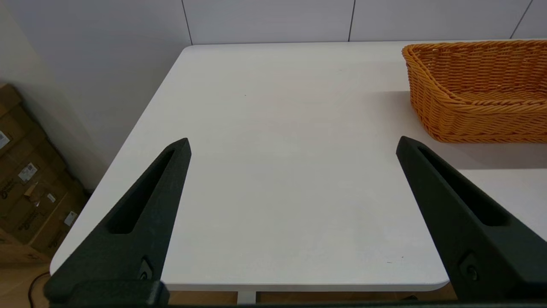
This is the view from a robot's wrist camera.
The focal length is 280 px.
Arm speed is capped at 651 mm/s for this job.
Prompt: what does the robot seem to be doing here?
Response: The open gripper is over a mostly empty table with nothing held, so the task isn't clear yet.

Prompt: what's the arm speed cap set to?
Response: 651 mm/s

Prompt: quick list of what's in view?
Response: wicker basket, white table, cardboard boxes, black gripper fingers

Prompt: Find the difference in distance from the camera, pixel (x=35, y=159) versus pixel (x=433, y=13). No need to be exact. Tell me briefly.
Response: Around 34 centimetres deeper.

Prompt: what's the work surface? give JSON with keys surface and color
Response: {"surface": "table", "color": "white"}

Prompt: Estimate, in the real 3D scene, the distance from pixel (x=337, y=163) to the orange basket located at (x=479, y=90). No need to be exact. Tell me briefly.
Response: Around 33 centimetres, point to point.

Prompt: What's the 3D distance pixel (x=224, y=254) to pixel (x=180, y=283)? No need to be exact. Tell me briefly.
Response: About 5 centimetres, straight-line.

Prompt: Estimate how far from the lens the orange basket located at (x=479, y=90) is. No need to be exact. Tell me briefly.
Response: That's 50 centimetres.

